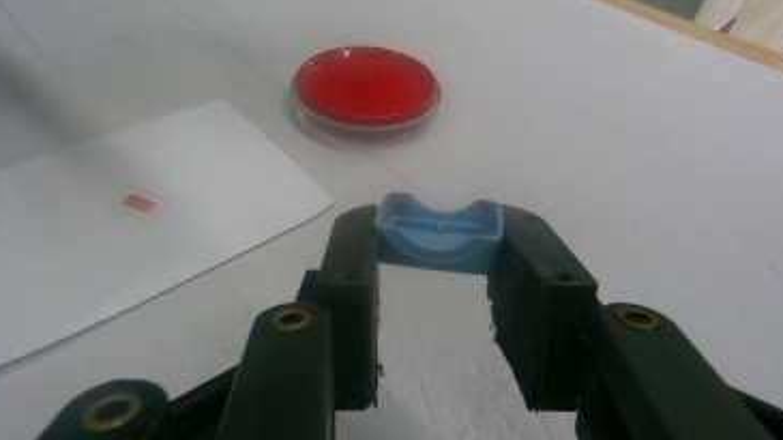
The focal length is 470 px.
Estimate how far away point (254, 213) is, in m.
0.195
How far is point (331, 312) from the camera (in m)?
0.064
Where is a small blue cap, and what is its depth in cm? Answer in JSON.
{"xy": [438, 228], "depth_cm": 8.5}
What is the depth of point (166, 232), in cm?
18.4
